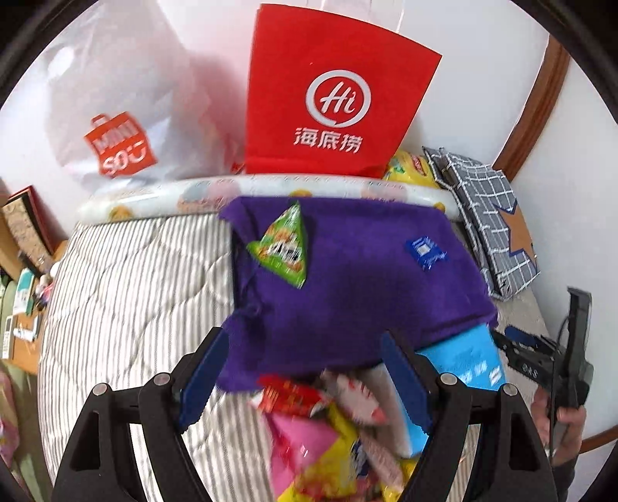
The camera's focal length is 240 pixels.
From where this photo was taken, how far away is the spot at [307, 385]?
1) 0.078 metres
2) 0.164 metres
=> 2) 0.164 metres
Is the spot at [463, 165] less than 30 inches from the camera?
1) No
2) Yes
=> 2) Yes
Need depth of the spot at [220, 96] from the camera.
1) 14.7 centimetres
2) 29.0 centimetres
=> 2) 29.0 centimetres
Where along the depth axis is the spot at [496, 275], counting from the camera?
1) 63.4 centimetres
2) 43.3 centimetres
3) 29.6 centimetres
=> 3) 29.6 centimetres
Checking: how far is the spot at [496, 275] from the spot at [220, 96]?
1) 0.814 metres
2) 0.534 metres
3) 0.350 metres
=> 2) 0.534 metres
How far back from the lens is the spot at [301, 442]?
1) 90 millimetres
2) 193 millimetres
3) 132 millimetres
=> 3) 132 millimetres
